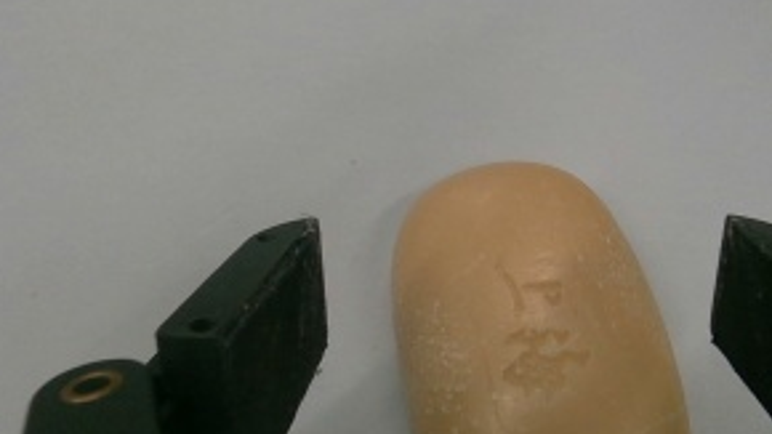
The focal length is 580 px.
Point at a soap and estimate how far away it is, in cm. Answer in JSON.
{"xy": [541, 376], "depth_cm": 11.4}
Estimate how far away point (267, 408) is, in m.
0.08
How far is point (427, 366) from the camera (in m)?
0.12
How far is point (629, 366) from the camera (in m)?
0.12
